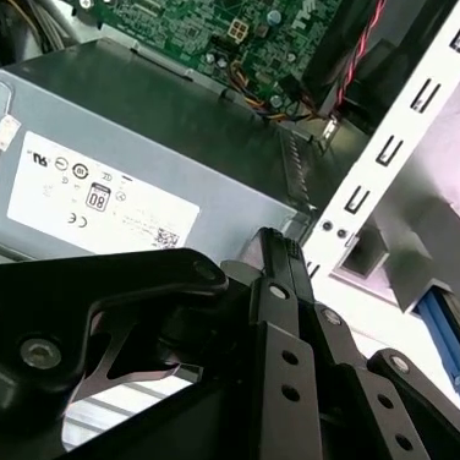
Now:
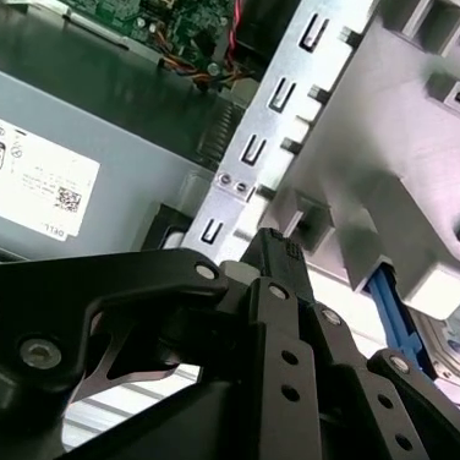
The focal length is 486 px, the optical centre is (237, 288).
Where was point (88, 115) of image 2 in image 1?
[194, 163]
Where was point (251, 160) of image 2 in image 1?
[353, 209]
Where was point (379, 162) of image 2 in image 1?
[430, 188]
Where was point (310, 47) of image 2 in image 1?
[420, 108]
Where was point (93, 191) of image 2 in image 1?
[191, 232]
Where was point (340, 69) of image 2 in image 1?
hidden
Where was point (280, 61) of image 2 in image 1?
[391, 120]
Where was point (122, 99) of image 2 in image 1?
[212, 141]
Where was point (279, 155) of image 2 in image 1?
hidden
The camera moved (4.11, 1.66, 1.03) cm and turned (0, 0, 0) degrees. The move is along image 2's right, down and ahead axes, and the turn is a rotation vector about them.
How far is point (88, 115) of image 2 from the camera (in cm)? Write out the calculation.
In image 1: (194, 163)
Lens distortion: small
With the camera's turn undone = (194, 163) rotated by (0, 0, 0) degrees = (194, 163)
Shift in x = 194 - 88 = 106 px
Pixels from centre = 194 - 237 = -43 px
Depth = (focal length * move right - pixels from centre * move ahead) / shift = (486 * 4.11 - (-43) * 1.03) / 106 = (1997.46 - (-44.29)) / 106 = 2041.75 / 106 = 19.3 cm
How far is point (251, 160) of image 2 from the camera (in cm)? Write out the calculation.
In image 1: (353, 209)
Lens distortion: small
With the camera's turn undone = (353, 209) rotated by (0, 0, 0) degrees = (353, 209)
Shift in x = 353 - 251 = 102 px
Pixels from centre = 353 - 237 = 116 px
Depth = (focal length * move right - pixels from centre * move ahead) / shift = (486 * 4.11 - 116 * 1.03) / 102 = (1997.46 - 119.48) / 102 = 1877.98 / 102 = 18.4 cm
